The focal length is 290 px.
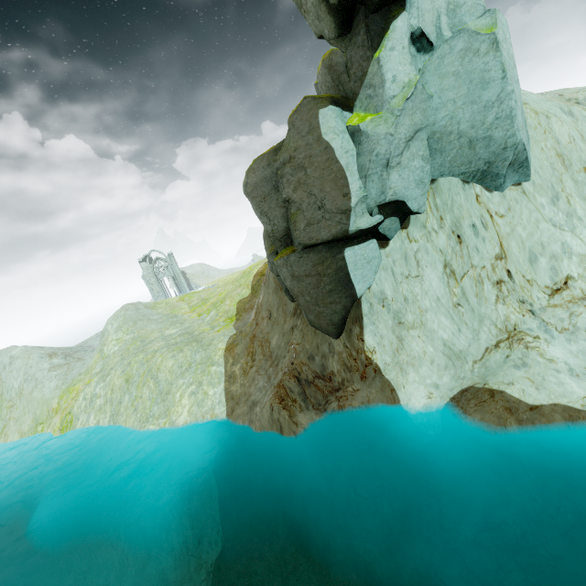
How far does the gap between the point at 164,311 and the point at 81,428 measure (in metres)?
15.2

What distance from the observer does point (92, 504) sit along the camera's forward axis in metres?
19.7

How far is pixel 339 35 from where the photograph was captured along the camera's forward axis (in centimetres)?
1252

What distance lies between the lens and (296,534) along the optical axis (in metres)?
14.0

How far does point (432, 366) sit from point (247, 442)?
10.7 meters

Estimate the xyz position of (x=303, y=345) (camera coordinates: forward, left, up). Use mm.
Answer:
(16594, -596, -2982)

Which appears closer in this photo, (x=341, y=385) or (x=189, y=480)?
(x=341, y=385)

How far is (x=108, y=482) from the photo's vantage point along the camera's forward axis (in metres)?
20.1

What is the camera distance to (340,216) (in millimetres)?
13367

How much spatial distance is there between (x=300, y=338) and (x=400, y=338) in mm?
5409

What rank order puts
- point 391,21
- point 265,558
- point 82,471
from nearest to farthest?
point 391,21, point 265,558, point 82,471

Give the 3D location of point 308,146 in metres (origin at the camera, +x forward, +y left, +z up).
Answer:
(13.56, -0.70, 6.76)

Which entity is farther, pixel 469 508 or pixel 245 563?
pixel 245 563

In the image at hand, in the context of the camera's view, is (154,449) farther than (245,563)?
Yes

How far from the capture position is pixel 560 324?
1141 cm

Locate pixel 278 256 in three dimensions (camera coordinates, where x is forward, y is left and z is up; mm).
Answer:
(14977, 725, 1849)

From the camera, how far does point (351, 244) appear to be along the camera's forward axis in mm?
14688

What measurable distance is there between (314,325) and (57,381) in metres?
32.0

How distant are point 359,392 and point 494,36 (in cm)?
1539

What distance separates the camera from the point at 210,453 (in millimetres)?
17594

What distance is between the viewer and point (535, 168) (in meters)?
12.5

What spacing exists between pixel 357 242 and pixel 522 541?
40.8ft

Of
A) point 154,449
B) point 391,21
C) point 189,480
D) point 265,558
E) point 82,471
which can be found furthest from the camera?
point 82,471
